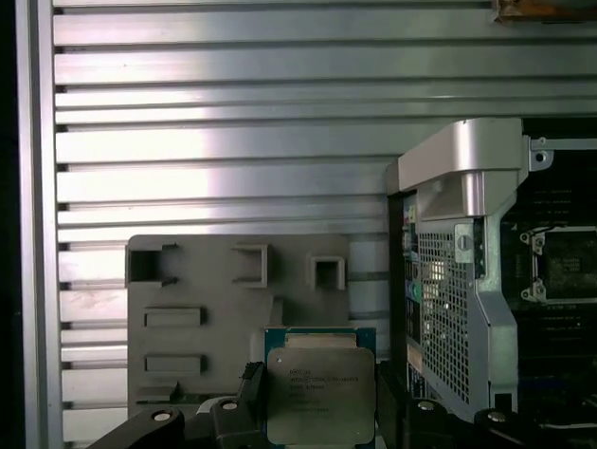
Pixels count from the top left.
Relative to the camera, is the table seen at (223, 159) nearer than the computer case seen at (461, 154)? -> no
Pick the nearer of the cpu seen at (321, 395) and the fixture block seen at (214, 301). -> cpu
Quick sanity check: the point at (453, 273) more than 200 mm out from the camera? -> yes
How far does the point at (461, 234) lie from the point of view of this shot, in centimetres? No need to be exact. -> 24
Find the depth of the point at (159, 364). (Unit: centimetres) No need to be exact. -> 36
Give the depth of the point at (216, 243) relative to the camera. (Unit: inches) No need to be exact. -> 15
